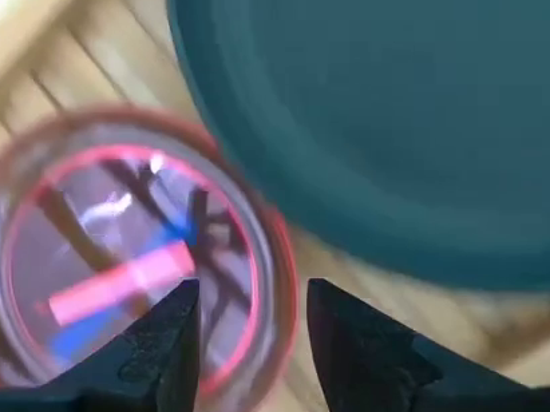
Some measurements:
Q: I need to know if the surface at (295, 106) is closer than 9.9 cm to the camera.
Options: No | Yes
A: No
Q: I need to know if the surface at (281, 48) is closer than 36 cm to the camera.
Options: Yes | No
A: Yes
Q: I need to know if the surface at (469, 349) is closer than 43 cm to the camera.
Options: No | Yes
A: Yes
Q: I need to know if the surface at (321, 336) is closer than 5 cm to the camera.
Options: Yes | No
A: No
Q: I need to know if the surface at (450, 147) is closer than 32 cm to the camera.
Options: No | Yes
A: Yes
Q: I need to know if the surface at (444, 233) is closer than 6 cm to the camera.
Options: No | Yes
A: No
